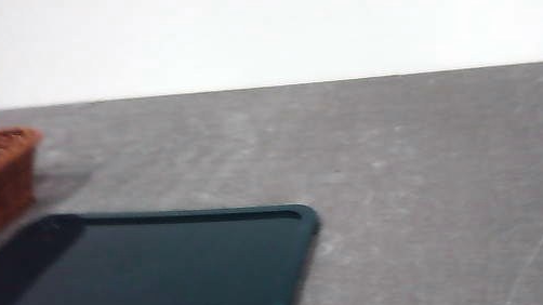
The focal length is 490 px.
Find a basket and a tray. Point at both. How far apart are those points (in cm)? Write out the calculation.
Basket: pixel (8, 176), depth ≈ 43.8 cm
Tray: pixel (148, 282), depth ≈ 35.2 cm
Offset across the image ≈ 18.0 cm
Depth offset = 43.8 - 35.2 = 8.6 cm
Total distance = sqrt(offset across the image^2 + depth offset^2) = sqrt(18.0^2 + 8.6^2) = 19.9 cm
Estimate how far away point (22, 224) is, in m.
0.46
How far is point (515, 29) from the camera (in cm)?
63.1
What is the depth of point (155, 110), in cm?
69.0
